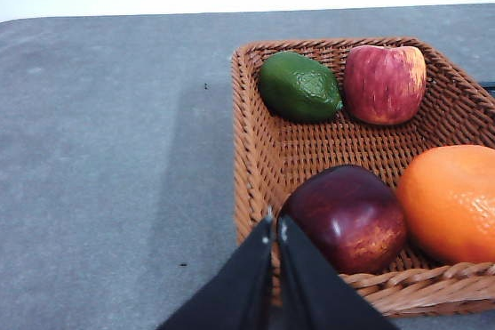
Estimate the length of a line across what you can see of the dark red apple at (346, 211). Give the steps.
Real span ≈ 5.8 cm
Endpoints: (312, 177), (393, 259)
Span in pixels = √((393 - 312)² + (259 - 177)²) = 115 px
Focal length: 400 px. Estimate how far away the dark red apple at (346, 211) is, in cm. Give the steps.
Depth = focal length × real span / span in pixels = 400 × 5.8 / 115 = 20.2 cm
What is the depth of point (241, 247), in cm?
10.4
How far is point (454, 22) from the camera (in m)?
0.659
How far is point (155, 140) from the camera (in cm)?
37.2
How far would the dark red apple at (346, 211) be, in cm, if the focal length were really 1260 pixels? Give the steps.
Depth = focal length × real span / span in pixels = 1260 × 5.8 / 115 = 63.5 cm
